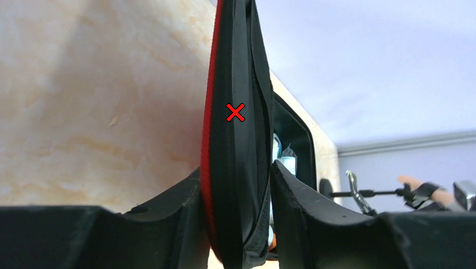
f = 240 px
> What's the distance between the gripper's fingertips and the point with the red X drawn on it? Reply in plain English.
approx 6.3 cm
